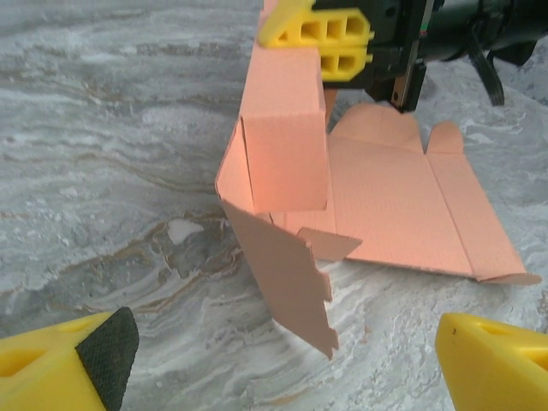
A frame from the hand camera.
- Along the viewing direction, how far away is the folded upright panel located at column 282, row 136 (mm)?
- 148 mm
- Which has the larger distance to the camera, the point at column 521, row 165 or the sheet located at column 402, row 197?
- The point at column 521, row 165
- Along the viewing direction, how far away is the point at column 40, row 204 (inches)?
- 7.9 in
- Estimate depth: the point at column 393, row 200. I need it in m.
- 0.277 m
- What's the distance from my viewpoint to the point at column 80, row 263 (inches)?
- 7.2 in
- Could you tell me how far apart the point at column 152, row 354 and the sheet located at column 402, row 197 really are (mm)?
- 220 mm
